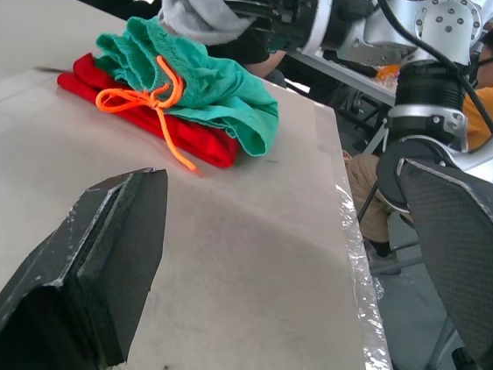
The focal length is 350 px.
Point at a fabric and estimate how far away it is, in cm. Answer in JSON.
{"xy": [224, 97], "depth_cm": 38.6}
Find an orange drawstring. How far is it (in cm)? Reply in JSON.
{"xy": [135, 98], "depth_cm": 33.5}
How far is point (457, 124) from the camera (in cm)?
28.5
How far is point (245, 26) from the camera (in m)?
0.330
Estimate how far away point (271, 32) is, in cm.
31.9
